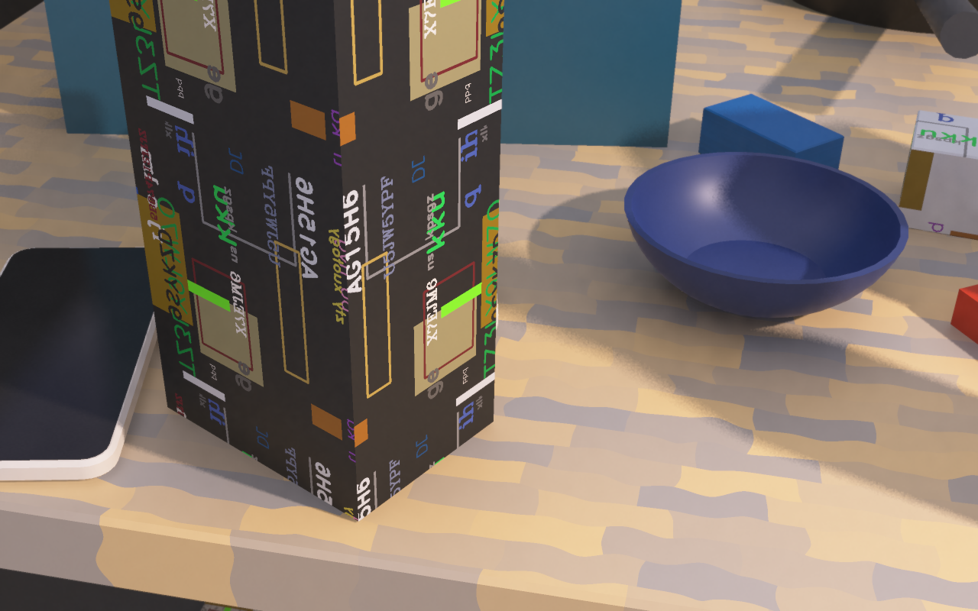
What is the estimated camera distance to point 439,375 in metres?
0.405

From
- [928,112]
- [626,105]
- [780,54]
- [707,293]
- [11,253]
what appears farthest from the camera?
[780,54]

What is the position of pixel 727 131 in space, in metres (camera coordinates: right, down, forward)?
(0.114, -0.083, 0.610)

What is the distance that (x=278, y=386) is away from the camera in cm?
39.5

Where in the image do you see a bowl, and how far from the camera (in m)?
(764, 231), 0.550 m

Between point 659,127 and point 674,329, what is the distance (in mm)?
167

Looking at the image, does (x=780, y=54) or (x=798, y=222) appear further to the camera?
(x=780, y=54)

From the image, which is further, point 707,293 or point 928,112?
point 928,112

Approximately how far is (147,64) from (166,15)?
0.021 m

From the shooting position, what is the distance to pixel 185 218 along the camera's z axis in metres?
0.390

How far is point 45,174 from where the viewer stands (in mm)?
599

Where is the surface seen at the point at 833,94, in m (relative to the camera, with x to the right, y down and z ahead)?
(0.188, -0.116, 0.699)

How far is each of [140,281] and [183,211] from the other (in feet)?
0.407

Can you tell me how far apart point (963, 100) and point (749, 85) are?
4.53 inches

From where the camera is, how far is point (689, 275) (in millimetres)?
476

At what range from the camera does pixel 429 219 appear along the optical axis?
1.219 feet

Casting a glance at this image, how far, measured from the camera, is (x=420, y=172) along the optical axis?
0.360 meters

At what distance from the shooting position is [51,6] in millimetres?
603
